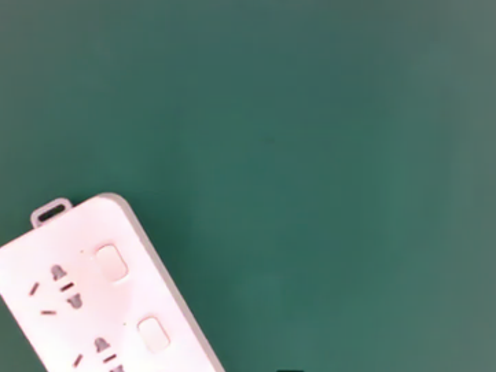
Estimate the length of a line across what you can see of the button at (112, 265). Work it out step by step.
True size ~ 1.8 cm
Opposite edges: (102, 247), (120, 279)
Apparent size = sqrt((120 - 102)**2 + (279 - 247)**2) = 37 px
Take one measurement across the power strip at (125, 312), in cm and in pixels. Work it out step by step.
True size ~ 7.6 cm
Opposite edges: (41, 361), (173, 285)
Apparent size = sqrt((173 - 41)**2 + (361 - 285)**2) = 152 px
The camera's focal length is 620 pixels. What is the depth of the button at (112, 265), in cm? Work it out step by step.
Distance = focal length * true size / apparent size = 620 * 1.8 / 37 = 30.2 cm
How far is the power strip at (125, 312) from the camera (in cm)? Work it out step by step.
Distance = focal length * true size / apparent size = 620 * 7.6 / 152 = 31.0 cm
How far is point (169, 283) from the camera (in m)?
0.322
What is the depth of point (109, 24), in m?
0.320
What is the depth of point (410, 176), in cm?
33.7
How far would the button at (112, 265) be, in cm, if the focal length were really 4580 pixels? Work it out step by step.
Distance = focal length * true size / apparent size = 4580 * 1.8 / 37 = 222.8 cm
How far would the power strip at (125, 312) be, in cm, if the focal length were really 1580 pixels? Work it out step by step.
Distance = focal length * true size / apparent size = 1580 * 7.6 / 152 = 79.0 cm
